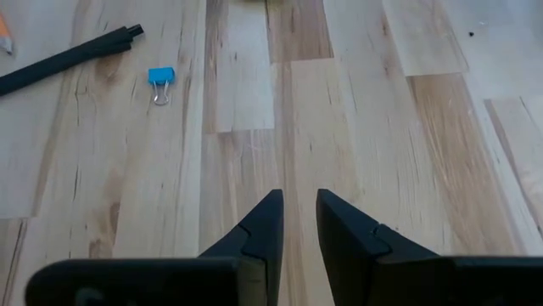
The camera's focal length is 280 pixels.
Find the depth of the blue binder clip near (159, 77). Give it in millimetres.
177 mm
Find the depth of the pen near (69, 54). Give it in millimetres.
182 mm
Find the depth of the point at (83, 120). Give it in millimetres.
172 mm
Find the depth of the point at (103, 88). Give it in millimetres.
180 mm
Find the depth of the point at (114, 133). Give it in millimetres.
168 mm
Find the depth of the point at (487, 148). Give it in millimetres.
161 mm
